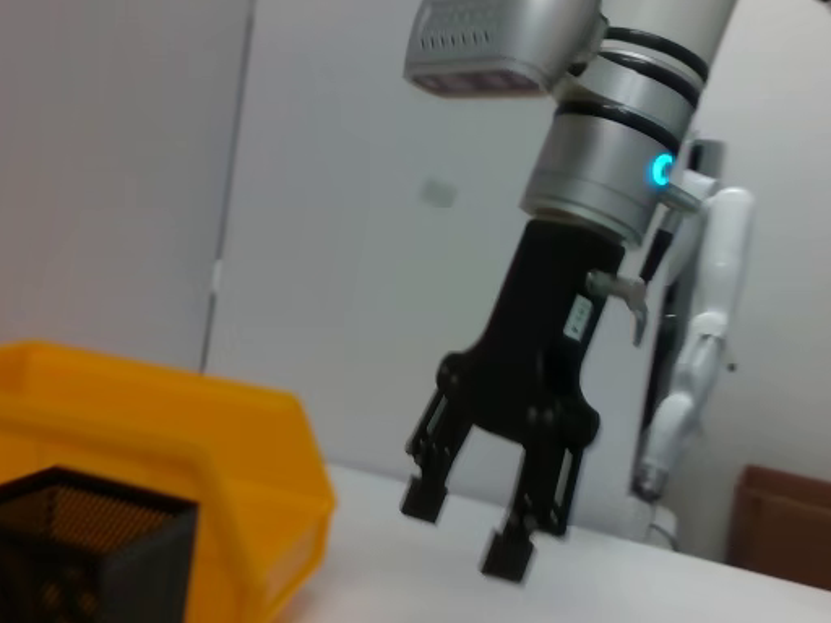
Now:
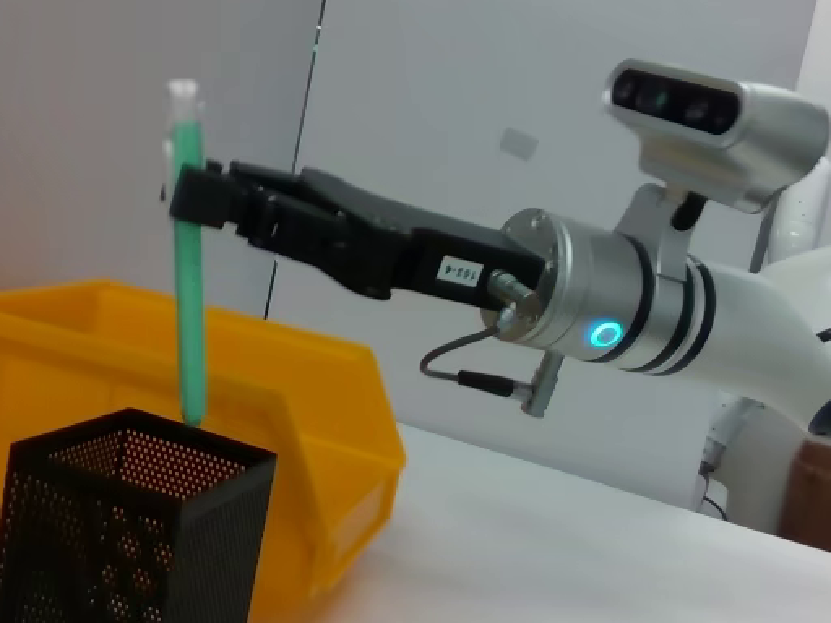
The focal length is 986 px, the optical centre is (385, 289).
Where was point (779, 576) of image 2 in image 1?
[699, 596]
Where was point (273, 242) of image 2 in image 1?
moved
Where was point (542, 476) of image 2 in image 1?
[476, 511]
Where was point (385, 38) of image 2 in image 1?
[309, 94]
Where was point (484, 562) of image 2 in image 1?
[415, 597]
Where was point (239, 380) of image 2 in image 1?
[165, 433]
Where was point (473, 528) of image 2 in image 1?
[406, 565]
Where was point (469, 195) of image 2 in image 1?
[396, 242]
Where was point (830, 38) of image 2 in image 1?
[748, 74]
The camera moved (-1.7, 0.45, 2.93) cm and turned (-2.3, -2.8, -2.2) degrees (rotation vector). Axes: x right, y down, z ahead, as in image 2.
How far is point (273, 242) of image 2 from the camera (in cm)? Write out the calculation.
Match in image 1: it moved, so can't triangulate
Depth ≈ 41.4 cm
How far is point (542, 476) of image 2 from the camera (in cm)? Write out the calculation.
Match in image 1: (476, 511)
Lens distortion: small
With the camera's turn undone = (476, 511) rotated by (2.3, 2.8, 2.2) degrees = (516, 475)
Disparity in x = 516 - 542 = -26 px
Pixels from centre = 516 - 385 = 131 px
Depth = (focal length × move right - pixels from centre × move ahead) / disparity = (986 × (-1.7) - 131 × 2.93) / (-26) = (-1676.2 - 383.83) / (-26) = -2060.03 / (-26) = 79.2 cm
